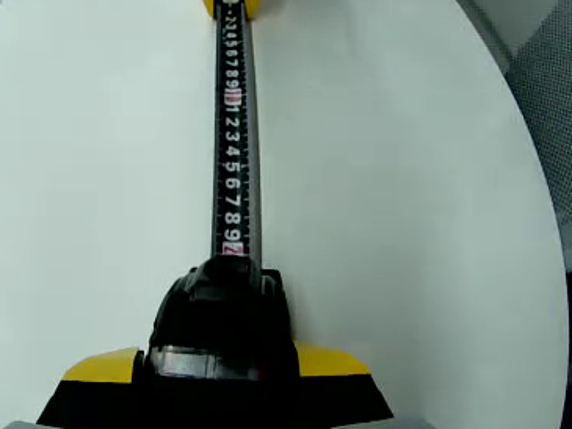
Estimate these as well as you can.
Please tell me the depth of the spot at pixel (68, 33) as seen from the camera.
230 millimetres.

What depth does the camera see the spot at pixel (99, 201) at?
182 millimetres.

Check whether the distance from the camera to the spot at pixel (340, 212) is below 300 millimetres. Reply YES or NO.
YES.

Give the depth of the spot at pixel (403, 312) relative to the camera.
176 millimetres.

Calculate the distance from the spot at pixel (340, 212) to the spot at pixel (477, 360).
132 millimetres.

Is the spot at pixel (358, 118) located more distant from the camera compared to the spot at pixel (477, 360)? Reply YES or NO.
YES.

